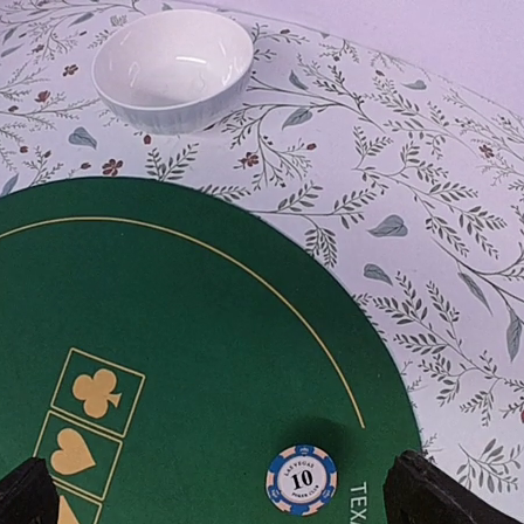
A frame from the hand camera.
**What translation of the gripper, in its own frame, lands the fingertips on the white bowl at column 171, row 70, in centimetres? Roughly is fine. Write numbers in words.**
left four centimetres, up twelve centimetres, forward twenty-eight centimetres

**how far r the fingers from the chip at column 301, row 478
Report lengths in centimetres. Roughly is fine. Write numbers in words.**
thirteen centimetres

